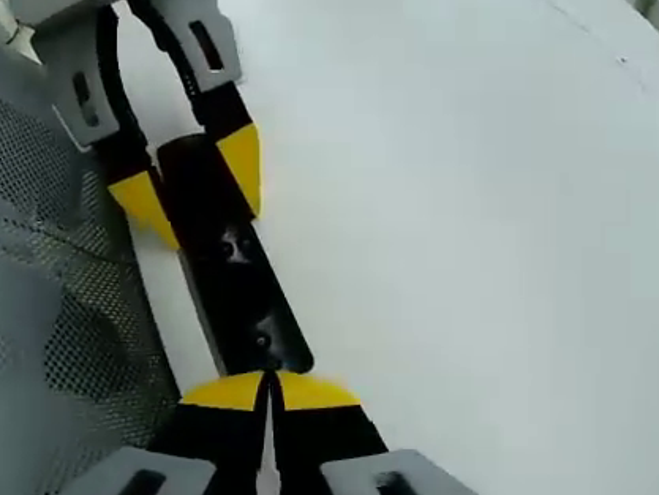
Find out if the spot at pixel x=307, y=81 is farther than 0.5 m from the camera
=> No.
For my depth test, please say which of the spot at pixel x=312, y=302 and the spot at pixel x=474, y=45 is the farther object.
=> The spot at pixel x=474, y=45.
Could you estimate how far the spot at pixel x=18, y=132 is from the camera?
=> Roughly 0.137 m.
